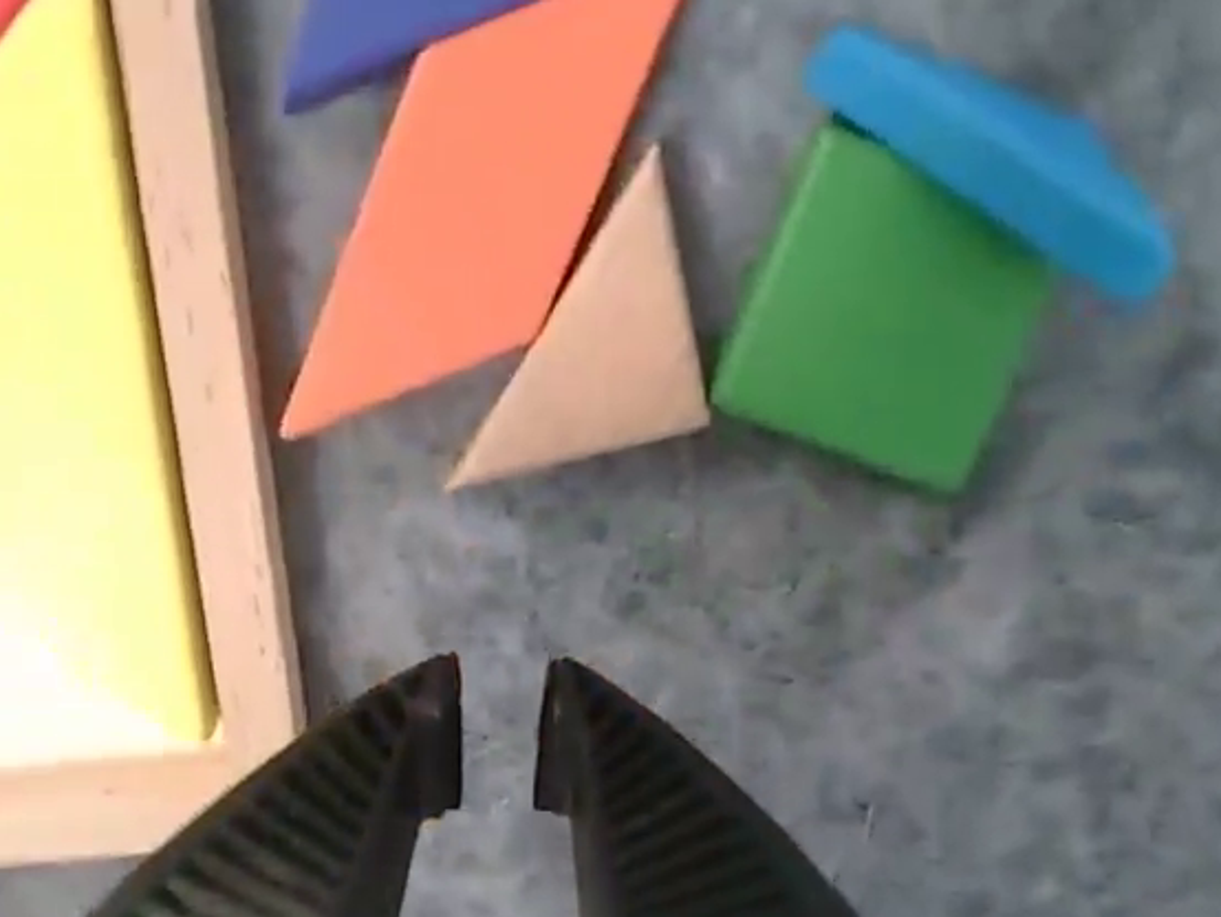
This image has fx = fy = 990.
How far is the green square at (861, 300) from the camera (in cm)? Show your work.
Real span ~ 3.5 cm
Edge pixels: (763, 260), (1018, 366)
Span in the image = sqrt((1018 - 763)**2 + (366 - 260)**2) = 276 px
Distance from the camera = focal length * real span / span in the image = 990 * 3.5 / 276 = 12.6 cm
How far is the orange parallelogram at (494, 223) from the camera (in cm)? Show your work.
Real span ~ 2.5 cm
Edge pixels: (376, 173), (568, 255)
Span in the image = sqrt((568 - 376)**2 + (255 - 173)**2) = 209 px
Distance from the camera = focal length * real span / span in the image = 990 * 2.5 / 209 = 11.8 cm
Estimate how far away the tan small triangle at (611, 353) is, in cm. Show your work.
Real span ~ 2.3 cm
Edge pixels: (549, 316), (708, 411)
Span in the image = sqrt((708 - 549)**2 + (411 - 316)**2) = 185 px
Distance from the camera = focal length * real span / span in the image = 990 * 2.3 / 185 = 12.3 cm
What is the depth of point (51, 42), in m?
0.111
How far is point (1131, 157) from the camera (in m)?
0.125
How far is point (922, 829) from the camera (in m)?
0.147
